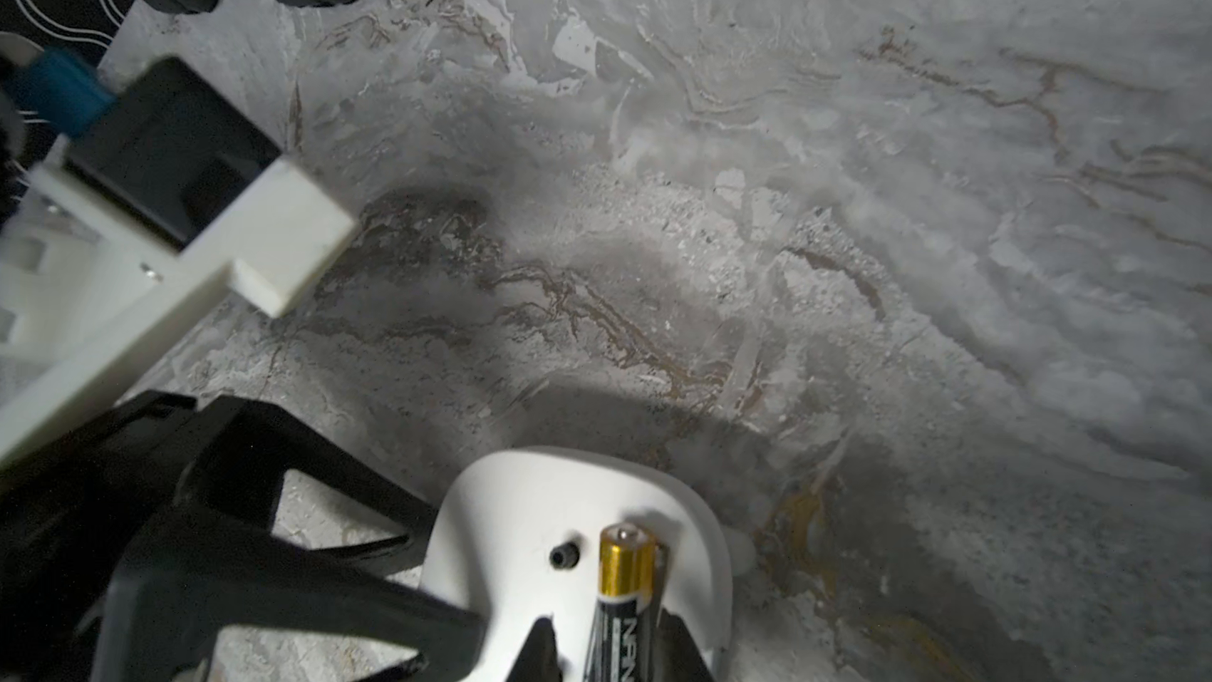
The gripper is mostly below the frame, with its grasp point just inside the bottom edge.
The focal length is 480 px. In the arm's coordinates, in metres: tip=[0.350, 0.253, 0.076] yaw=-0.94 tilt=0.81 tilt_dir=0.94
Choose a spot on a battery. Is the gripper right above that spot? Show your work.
Battery: pixel (621, 643)
Where the gripper would land: (629, 635)
Gap right in the image ≈ -0.003 m
Gap up in the image ≈ -0.002 m
Image right, in the arm's axes = (cos(yaw), sin(yaw)) = (cos(-0.94), sin(-0.94)) = (0.590, -0.808)
Image up, in the arm's axes = (-sin(yaw), cos(yaw)) = (0.808, 0.590)
Move = gap right × image right + gap up × image up = -0.003 × (0.590, -0.808) + (-0.002) × (0.808, 0.590) = (-0.003, 0.001) m
Target = tip + move = (0.350, 0.253) + (-0.003, 0.001) = (0.347, 0.254) m
Length of the move = √((-0.003)² + 0.001²) = 0.003 m
Lined up (within 0.02 m)? 0.003 < 0.02, so yes
